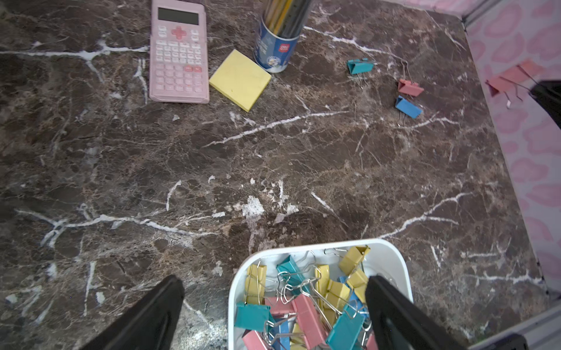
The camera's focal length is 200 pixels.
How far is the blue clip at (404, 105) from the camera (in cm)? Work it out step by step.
Physical span ~ 5.6 cm
Opposite edges: (396, 100), (418, 115)
Apparent span = sqrt((418 - 396)**2 + (115 - 100)**2) = 27 px
Depth = focal length * physical span / apparent span = 200 * 5.6 / 27 = 41.5 cm
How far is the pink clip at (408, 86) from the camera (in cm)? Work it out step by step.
Physical span ~ 5.7 cm
Opposite edges: (398, 84), (422, 91)
Apparent span = sqrt((422 - 398)**2 + (91 - 84)**2) = 25 px
Depth = focal length * physical span / apparent span = 200 * 5.7 / 25 = 45.6 cm
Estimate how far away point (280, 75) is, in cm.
35.8
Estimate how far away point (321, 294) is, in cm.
27.7
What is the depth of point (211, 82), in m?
0.313
